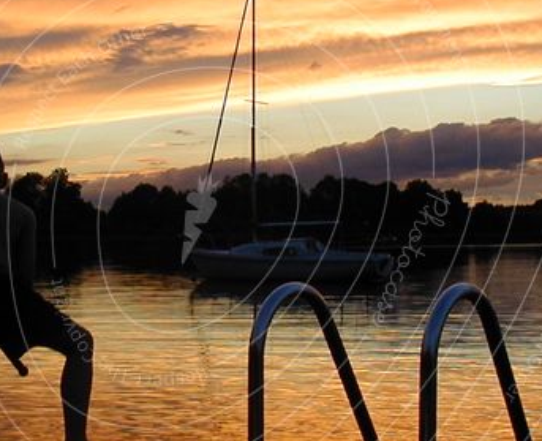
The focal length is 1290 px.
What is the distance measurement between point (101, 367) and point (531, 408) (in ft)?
22.5

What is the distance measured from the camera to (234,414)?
12766mm

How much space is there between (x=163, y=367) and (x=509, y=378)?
39.6ft

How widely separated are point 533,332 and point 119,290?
24.9 m

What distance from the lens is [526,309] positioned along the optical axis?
32.5 m

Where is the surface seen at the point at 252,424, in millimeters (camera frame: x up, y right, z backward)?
(-997, -93, -6305)

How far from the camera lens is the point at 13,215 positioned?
6511 millimetres

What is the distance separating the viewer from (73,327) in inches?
263

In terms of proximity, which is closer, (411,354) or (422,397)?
(422,397)

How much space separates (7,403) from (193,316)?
17.4m

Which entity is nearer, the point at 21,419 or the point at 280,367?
the point at 21,419

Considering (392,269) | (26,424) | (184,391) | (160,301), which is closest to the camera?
(26,424)

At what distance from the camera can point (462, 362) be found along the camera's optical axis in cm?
1720

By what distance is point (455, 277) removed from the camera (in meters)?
59.6

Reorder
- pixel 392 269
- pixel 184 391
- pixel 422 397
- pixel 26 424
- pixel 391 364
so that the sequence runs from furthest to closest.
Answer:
pixel 392 269, pixel 391 364, pixel 184 391, pixel 26 424, pixel 422 397

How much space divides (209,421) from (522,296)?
28849mm

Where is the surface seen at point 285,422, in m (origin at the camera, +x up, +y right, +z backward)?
(-1.86, 0.13, -11.87)

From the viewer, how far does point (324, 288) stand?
5161 cm

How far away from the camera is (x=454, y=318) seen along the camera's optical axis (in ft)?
94.7

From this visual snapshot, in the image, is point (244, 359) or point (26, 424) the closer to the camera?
point (26, 424)

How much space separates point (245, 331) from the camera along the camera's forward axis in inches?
1030

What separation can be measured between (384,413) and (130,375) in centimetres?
526

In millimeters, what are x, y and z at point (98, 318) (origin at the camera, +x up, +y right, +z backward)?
(-2232, -3922, -29268)
